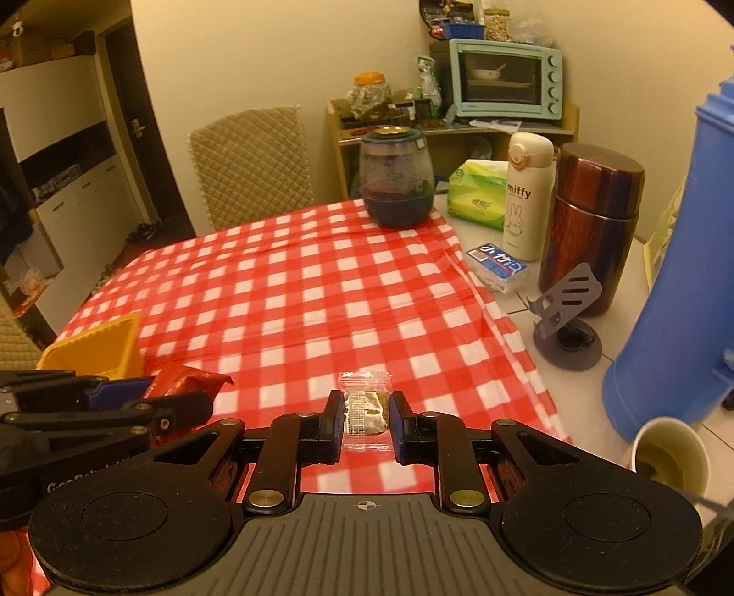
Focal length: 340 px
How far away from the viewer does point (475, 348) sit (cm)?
~36.0 centimetres
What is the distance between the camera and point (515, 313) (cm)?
~39.5 centimetres
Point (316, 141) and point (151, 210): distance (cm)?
~240.7 centimetres
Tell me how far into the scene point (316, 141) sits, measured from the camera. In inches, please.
~50.2 inches
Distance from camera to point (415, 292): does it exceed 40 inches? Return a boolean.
False
